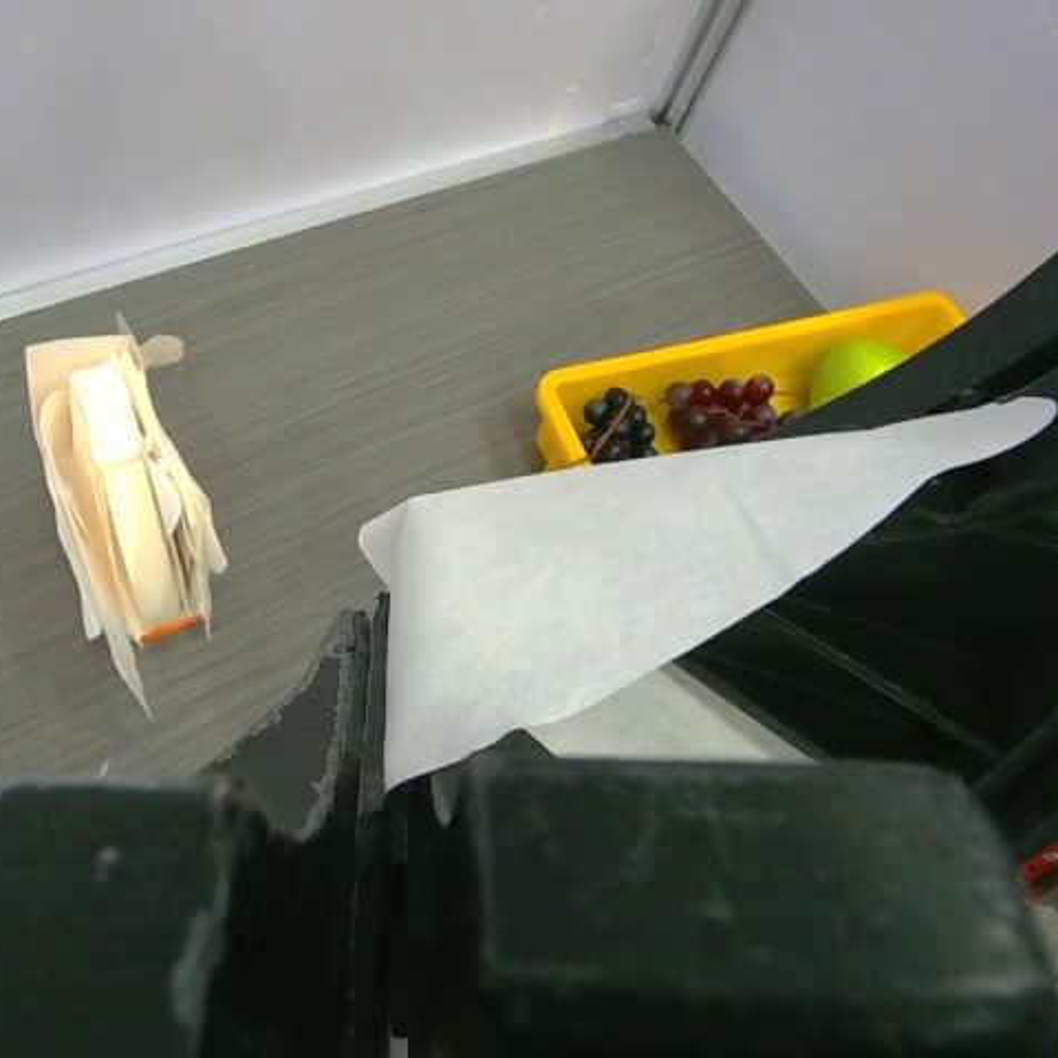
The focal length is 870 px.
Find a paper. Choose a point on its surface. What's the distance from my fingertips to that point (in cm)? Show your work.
Where the fingertips would meet: pixel (390, 639), depth ≈ 14.9 cm
Paper: pixel (547, 589), depth ≈ 12.0 cm
Ahead = object depth − fingertip depth = 12.0 − 14.9 = -2.9 cm
Right of the fingertips ≈ 2.2 cm
Down from the fingertips ≈ -1.0 cm
Distance = √(ahead² + right² + down²) = √((-2.9)² + 2.2² + (-1.0)²) = 3.8 cm
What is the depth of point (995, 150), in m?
0.619
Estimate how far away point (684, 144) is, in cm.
83.9
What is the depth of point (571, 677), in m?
0.110
